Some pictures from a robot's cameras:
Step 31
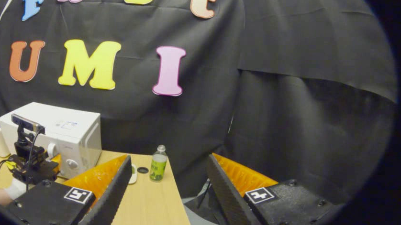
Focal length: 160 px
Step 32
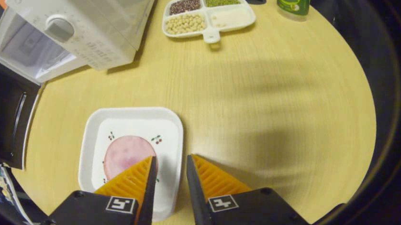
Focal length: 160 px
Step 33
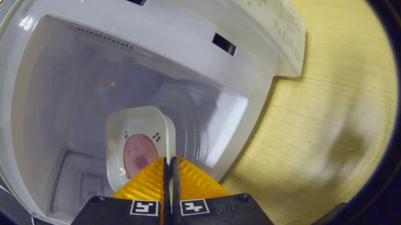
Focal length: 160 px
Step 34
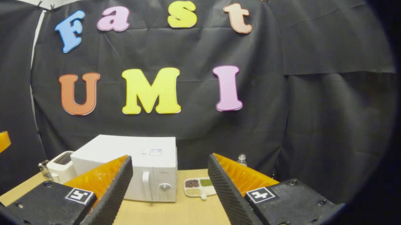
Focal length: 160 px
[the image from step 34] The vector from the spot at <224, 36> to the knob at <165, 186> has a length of 38 in.
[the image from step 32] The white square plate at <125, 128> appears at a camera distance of 7 in.
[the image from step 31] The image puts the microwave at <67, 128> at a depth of 15 in.
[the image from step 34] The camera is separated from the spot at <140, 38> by 30 in.
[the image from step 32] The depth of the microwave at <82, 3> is 3 in.
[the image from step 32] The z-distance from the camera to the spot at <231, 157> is 6 in.
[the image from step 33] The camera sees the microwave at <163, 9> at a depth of 3 in.
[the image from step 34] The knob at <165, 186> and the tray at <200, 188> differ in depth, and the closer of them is the knob.
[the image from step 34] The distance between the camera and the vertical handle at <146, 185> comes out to 18 in.
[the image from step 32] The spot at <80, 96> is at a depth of 9 in.
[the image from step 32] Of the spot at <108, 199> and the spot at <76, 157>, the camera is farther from the spot at <76, 157>.
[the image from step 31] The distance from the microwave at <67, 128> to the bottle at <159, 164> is 15 in.
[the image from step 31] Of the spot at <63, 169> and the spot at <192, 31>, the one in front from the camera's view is the spot at <63, 169>.
